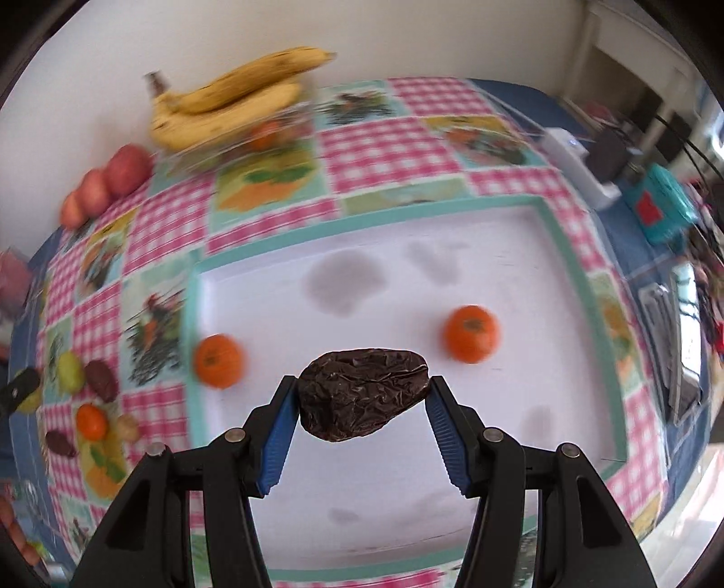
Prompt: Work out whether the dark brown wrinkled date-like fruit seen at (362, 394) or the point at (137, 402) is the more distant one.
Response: the point at (137, 402)

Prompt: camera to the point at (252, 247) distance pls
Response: 18.6 cm

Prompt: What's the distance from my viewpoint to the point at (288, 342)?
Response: 18.6 cm

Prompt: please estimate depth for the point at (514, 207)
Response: 19.3 cm

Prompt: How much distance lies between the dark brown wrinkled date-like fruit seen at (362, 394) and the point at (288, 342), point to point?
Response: 10.4 cm

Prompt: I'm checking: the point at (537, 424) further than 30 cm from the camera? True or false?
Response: false

